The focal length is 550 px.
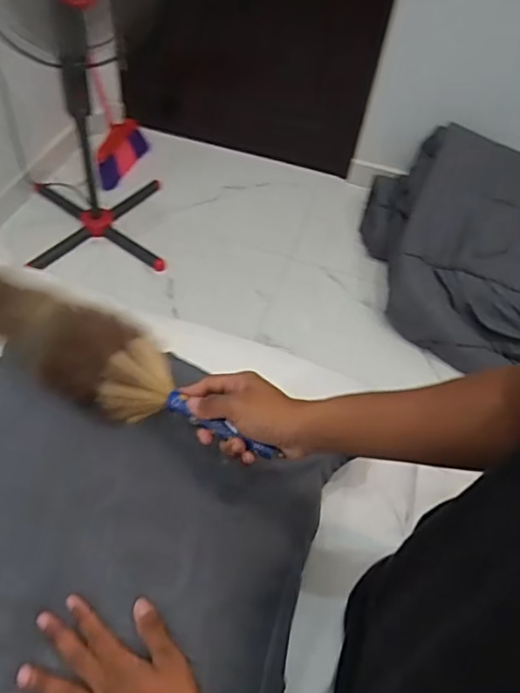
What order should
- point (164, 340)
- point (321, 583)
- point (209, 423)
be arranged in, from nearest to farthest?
point (209, 423), point (321, 583), point (164, 340)

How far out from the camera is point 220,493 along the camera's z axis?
55.9cm

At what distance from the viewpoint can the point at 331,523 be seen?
2.265ft

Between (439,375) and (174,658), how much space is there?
1289 mm

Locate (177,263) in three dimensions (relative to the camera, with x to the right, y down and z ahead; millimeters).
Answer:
(-275, -279, 1819)

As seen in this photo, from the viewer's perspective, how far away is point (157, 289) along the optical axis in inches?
67.39

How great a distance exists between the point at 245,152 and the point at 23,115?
0.83m

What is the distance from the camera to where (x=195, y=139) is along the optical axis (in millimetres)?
2155

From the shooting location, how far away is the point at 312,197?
1988mm

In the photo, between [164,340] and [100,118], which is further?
[100,118]

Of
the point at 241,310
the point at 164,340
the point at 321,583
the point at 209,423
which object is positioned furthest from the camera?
the point at 241,310

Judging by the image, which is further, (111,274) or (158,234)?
(158,234)

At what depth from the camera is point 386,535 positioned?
2.317 ft

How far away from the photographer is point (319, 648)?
615 mm

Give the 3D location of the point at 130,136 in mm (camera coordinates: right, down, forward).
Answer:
(-481, -783, 1996)

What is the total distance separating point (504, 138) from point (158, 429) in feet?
5.30

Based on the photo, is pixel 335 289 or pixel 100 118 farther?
pixel 100 118

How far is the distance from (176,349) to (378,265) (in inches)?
48.51

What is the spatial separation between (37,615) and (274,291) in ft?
4.57

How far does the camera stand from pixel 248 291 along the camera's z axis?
182.3cm

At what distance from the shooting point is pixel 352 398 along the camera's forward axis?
48.8cm

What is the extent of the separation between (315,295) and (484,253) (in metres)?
0.51

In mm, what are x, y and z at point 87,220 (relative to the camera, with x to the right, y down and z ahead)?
(-573, -420, 1795)
